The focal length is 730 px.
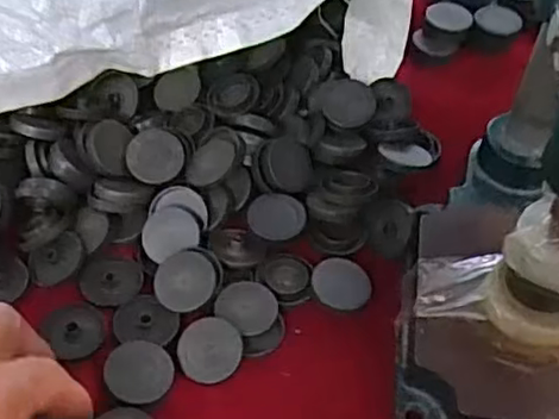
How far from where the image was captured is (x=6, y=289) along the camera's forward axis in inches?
15.03

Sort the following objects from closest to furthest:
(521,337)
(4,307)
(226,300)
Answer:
(4,307) < (521,337) < (226,300)

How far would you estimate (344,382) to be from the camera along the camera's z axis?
35.8cm

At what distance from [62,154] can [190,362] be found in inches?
5.75

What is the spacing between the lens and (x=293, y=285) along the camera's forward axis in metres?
0.39

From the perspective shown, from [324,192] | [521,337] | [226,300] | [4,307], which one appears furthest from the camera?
[324,192]

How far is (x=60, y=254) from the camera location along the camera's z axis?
39.0cm

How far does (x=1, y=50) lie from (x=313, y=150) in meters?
0.18

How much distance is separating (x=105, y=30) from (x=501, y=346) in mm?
262

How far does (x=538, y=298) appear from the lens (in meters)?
0.35

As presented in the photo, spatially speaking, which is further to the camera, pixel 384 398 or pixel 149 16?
pixel 149 16

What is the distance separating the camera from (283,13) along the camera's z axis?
1.467 ft

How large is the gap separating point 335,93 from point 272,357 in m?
0.18

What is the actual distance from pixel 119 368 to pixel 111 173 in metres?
0.12

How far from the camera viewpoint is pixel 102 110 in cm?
45.1

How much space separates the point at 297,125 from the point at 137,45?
10.9 centimetres

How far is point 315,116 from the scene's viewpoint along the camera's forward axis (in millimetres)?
459

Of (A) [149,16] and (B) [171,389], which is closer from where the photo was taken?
(B) [171,389]

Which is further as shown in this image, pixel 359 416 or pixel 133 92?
pixel 133 92

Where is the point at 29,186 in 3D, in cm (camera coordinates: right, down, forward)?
(-14.1, -1.3, 40.4)

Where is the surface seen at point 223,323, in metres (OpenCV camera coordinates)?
(-0.029, 0.058, 0.367)

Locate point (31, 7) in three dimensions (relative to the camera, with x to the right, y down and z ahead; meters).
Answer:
(-0.131, -0.106, 0.383)

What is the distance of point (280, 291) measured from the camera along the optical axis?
0.39 m
